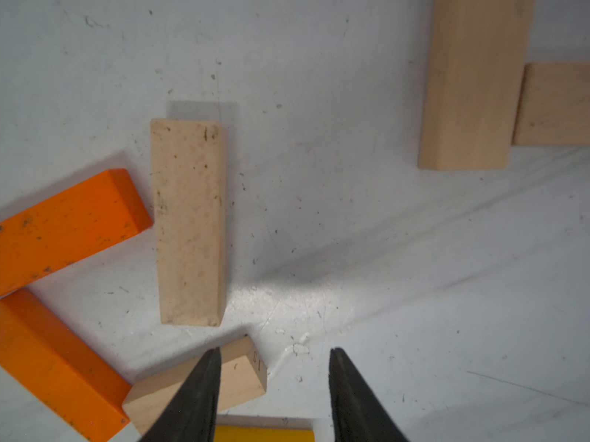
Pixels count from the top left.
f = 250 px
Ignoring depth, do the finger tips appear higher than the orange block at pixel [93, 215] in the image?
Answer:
no
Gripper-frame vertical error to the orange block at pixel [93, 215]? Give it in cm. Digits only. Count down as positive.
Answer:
-4
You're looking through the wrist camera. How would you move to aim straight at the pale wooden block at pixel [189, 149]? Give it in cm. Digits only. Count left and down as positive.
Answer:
(+4, -7)
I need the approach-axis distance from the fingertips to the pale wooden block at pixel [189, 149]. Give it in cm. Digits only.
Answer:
4
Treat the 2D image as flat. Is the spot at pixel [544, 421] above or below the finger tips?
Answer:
below
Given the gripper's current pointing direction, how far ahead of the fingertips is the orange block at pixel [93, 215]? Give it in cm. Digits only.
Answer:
4
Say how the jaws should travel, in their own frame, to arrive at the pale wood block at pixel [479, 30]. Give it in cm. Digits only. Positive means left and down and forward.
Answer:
(-8, -11, +5)
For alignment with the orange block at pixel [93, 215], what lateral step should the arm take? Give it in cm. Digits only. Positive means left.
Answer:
+8
